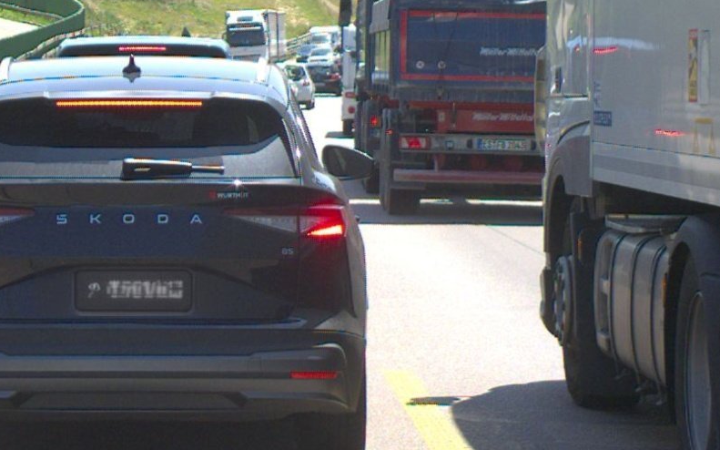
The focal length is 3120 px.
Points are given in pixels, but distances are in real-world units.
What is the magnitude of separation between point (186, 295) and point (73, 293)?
0.54 metres

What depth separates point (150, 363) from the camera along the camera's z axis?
11090mm

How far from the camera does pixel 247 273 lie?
11123 millimetres

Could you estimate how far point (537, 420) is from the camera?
46.4 ft

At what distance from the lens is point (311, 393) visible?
1080 centimetres

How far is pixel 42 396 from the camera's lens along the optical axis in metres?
11.0

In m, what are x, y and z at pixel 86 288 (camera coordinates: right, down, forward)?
(-0.98, 0.23, 11.12)

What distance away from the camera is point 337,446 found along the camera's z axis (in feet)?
38.1

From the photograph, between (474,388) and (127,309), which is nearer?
(127,309)

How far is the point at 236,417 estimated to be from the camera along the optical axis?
11.2 meters

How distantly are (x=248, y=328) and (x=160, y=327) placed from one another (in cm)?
31

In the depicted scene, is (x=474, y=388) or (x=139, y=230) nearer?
(x=139, y=230)

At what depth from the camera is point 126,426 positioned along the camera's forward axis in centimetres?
1127

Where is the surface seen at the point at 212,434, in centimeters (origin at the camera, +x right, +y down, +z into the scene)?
(-55, 78, 1161)

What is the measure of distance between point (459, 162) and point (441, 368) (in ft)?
60.0

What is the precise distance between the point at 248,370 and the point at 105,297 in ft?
1.88

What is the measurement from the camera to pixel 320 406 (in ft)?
36.7

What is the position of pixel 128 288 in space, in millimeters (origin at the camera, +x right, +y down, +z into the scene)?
(-825, 226, 11124)

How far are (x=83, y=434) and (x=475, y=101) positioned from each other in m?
22.5

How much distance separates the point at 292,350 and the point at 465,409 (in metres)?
3.61
